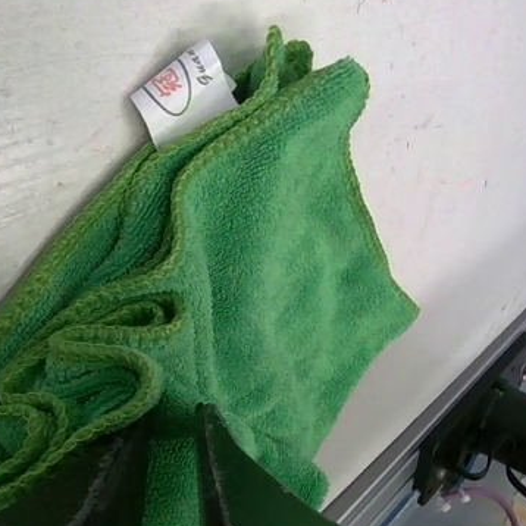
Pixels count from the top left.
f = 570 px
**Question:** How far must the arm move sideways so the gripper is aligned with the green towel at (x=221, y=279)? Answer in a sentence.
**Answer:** The side-to-side move that centers the gripper on the green towel is 1.3 cm right.

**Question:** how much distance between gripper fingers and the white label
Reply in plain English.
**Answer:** Straight-line range from the fingertips to the white label: 8.0 cm.

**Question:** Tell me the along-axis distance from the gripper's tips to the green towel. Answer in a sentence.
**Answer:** To be level with the green towel, the gripper must still advance 3.5 cm.

